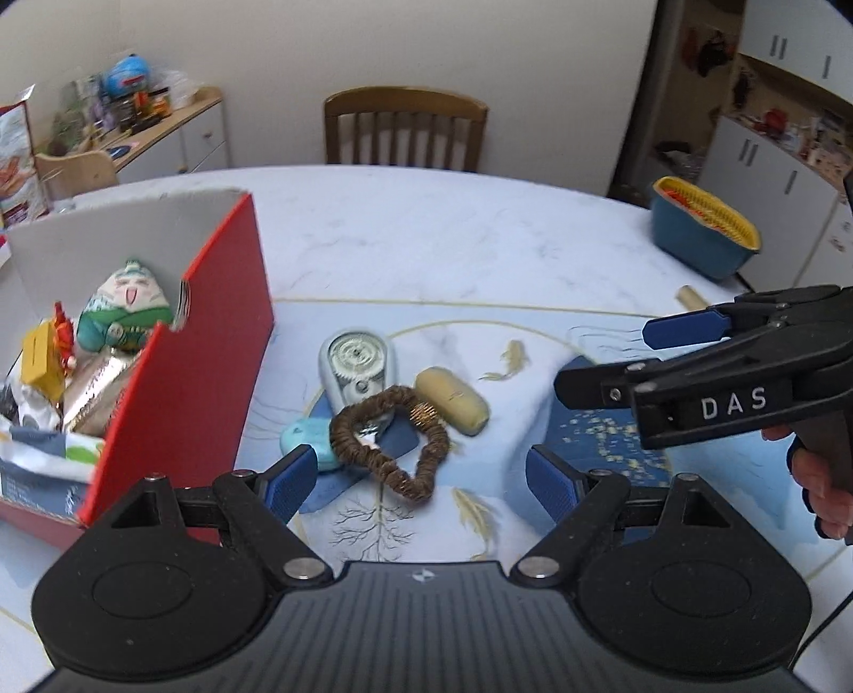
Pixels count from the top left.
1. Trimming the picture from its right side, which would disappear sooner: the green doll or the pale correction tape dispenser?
The pale correction tape dispenser.
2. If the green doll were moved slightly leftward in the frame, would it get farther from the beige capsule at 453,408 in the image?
Yes.
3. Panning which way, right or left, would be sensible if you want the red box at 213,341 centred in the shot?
Left.
